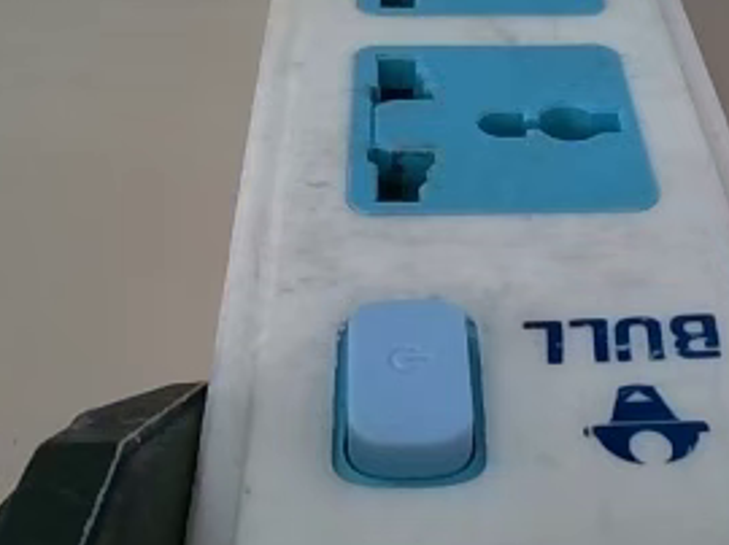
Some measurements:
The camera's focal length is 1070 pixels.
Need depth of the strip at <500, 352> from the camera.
3.5 inches
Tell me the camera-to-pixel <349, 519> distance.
3.1 inches
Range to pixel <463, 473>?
3.2 inches
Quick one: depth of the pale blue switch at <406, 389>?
3.3 inches
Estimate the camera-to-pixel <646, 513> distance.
3.1 inches
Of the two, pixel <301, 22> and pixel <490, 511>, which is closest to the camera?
pixel <490, 511>
